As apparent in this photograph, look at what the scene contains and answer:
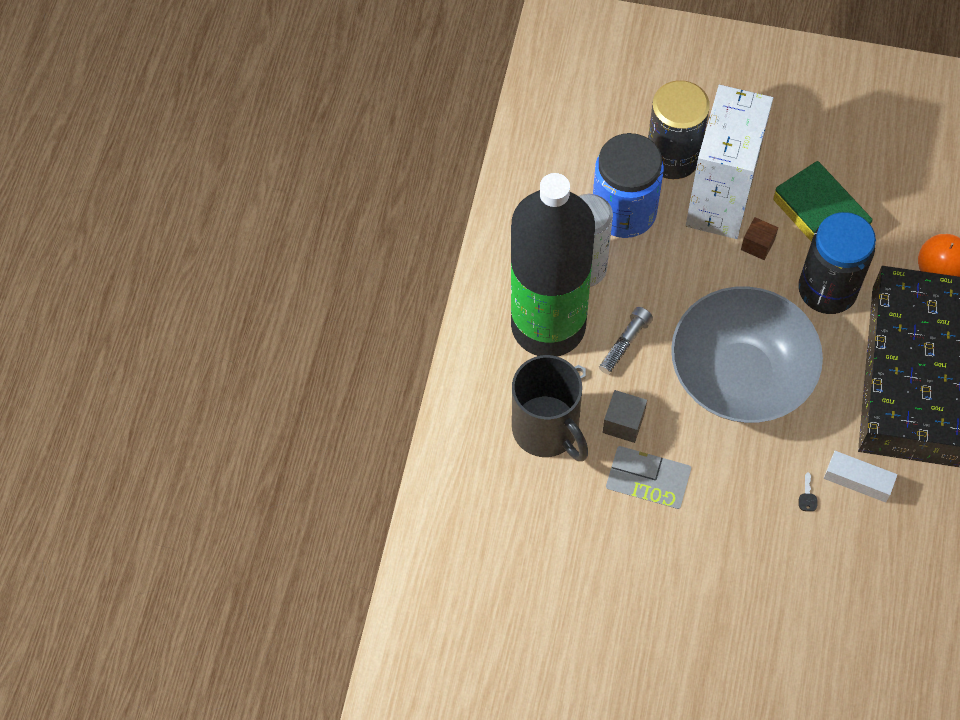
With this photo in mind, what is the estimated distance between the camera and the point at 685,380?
194.2 cm

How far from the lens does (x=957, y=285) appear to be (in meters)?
1.96

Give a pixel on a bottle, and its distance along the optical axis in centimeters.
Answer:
(551, 268), 179.4 centimeters

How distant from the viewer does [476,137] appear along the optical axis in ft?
10.03

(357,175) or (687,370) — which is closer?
(687,370)

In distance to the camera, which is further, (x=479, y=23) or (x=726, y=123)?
(x=479, y=23)

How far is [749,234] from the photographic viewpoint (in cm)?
202.1

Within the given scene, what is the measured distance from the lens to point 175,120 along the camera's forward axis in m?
3.08

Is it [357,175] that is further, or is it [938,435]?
[357,175]

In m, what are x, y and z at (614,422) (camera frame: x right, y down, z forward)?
(0.150, 0.070, 1.913)

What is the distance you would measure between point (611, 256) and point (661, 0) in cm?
126.6

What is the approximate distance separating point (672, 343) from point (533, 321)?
16.1 cm

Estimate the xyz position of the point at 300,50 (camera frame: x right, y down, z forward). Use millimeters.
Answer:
(-328, -565, 3142)

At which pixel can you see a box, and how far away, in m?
(728, 161), 1.918 m

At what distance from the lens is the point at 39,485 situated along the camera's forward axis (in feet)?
9.14

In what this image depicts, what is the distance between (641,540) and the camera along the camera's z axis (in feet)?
6.22

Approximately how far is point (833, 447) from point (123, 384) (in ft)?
4.45

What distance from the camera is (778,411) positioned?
1927 millimetres

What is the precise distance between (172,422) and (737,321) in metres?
1.17
